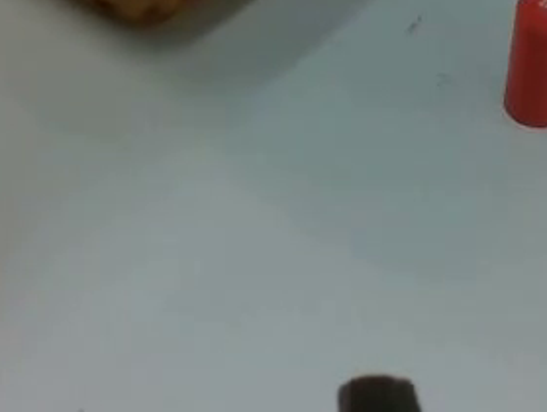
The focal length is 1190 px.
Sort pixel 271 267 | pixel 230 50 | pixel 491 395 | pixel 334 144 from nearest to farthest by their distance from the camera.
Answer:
1. pixel 491 395
2. pixel 271 267
3. pixel 334 144
4. pixel 230 50

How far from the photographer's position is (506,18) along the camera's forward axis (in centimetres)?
55.4

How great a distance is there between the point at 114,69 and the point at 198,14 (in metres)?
0.051

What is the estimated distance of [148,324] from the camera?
46.5 centimetres

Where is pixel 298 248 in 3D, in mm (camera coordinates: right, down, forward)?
(10, 17, 482)

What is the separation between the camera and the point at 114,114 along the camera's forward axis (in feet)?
1.750

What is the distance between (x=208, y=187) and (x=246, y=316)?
0.219 feet

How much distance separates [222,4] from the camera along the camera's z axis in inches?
22.55

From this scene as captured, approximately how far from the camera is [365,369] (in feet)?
1.465

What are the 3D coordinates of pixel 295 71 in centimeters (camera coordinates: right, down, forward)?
(1.0, -6.1, 54.2)

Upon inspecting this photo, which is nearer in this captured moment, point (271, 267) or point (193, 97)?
point (271, 267)

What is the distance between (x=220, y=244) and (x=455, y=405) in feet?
0.378

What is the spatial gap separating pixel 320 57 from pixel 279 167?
6.8 cm

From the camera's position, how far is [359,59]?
544 millimetres

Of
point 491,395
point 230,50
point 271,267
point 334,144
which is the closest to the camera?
point 491,395

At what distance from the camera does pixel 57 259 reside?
0.486 m

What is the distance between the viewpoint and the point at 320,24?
56.0 cm

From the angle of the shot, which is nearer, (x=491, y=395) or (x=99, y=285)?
(x=491, y=395)

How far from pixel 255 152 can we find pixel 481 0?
138 mm

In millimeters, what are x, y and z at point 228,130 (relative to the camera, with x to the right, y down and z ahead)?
(-20, -33, 523)

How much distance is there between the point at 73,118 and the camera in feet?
1.749

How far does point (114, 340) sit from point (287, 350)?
0.066m

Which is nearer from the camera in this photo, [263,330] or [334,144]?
[263,330]
